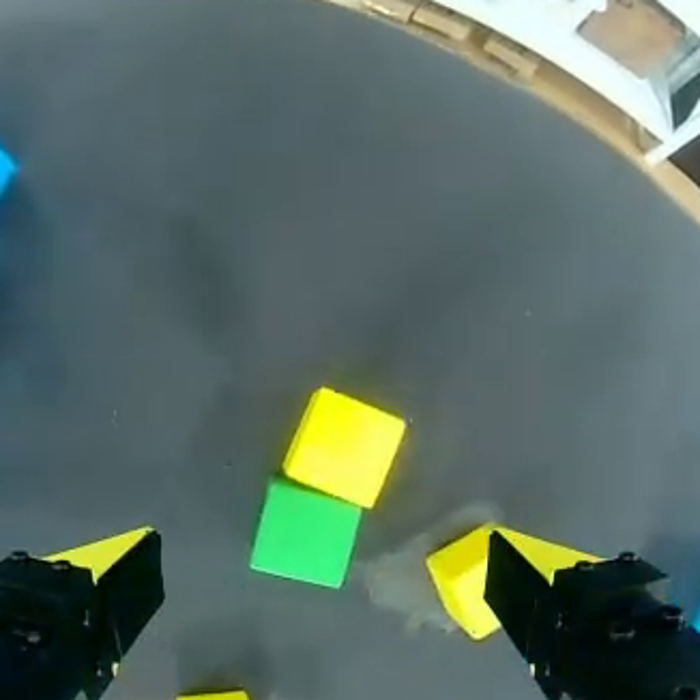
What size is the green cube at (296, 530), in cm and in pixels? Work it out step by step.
Real size: about 2.9 cm
Edges: (260, 523), (353, 543)
Size in pixels = sqrt((353 - 260)^2 + (543 - 523)^2) = 95 px
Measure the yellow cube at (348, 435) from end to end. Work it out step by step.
Real size: about 3.0 cm
Edges: (325, 493), (362, 403)
Size in pixels = sqrt((362 - 325)^2 + (493 - 403)^2) = 97 px
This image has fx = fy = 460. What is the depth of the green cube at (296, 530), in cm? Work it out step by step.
Distance from the camera = focal length * real size / size in pixels = 460 * 2.9 / 95 = 14.0 cm
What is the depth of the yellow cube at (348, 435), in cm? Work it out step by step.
Distance from the camera = focal length * real size / size in pixels = 460 * 3.0 / 97 = 14.2 cm
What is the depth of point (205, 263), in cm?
16.6
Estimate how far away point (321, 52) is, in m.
0.183
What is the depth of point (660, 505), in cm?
18.3
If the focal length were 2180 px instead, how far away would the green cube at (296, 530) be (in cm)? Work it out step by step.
Distance from the camera = focal length * real size / size in pixels = 2180 * 2.9 / 95 = 66.5 cm
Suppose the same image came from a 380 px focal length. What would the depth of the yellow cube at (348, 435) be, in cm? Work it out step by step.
Distance from the camera = focal length * real size / size in pixels = 380 * 3.0 / 97 = 11.8 cm
